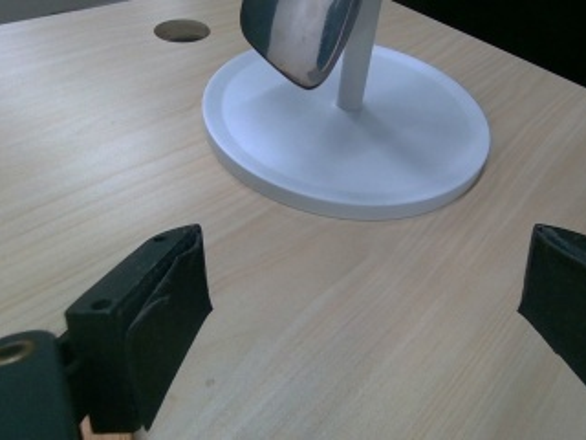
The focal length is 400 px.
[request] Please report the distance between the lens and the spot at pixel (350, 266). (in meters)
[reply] ~0.21 m
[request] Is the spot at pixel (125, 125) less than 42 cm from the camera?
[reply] yes
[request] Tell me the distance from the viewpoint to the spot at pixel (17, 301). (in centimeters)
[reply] ~19 cm
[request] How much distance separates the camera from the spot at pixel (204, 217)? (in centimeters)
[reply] ~23 cm
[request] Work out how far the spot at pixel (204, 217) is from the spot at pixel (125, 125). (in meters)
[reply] ~0.10 m
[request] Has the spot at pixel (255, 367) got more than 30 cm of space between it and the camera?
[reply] no
